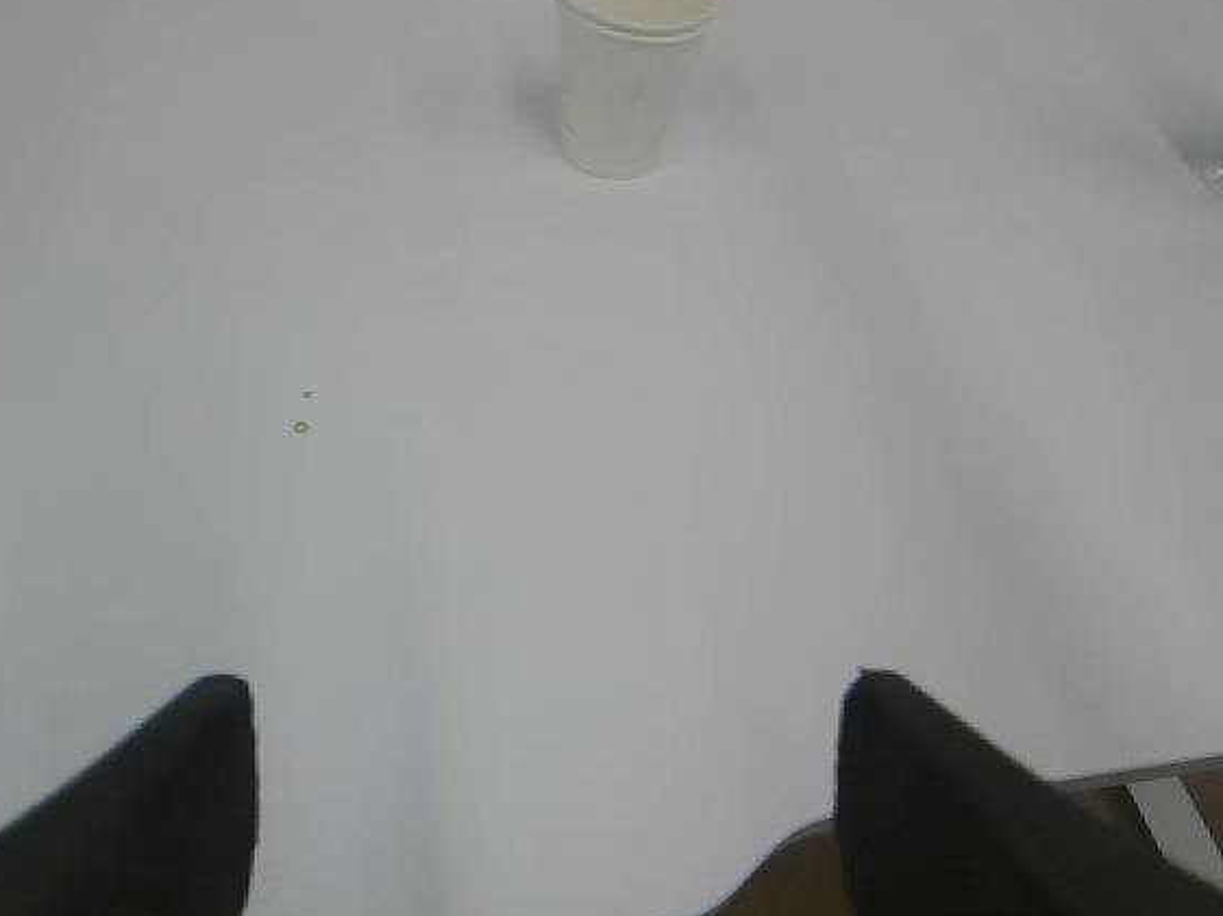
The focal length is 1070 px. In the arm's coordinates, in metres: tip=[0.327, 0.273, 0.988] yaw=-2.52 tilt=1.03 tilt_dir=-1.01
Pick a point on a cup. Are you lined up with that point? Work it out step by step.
Cup: at (629, 77)
Going straight down, the gripper lands: below the image
Offset right in the image ~ 0.059 m
Offset up in the image ~ 0.402 m
Image right, in the arm's axes = (cos(yaw), sin(yaw)) = (cos(-2.52), sin(-2.52)) = (-0.813, -0.582)
Image up, in the arm's axes = (-sin(yaw), cos(yaw)) = (0.582, -0.813)
Move = offset right * image right + offset up * image up = 0.059 * (-0.813, -0.582) + 0.402 * (0.582, -0.813) = (0.186, -0.361) m
Target = tip + move = (0.327, 0.273) + (0.186, -0.361) = (0.513, -0.088) m
Length of the move = sqrt(0.186**2 + (-0.361)**2) = 0.406 m
Lined up (within 0.02 m)? 0.406 >= 0.02, so no
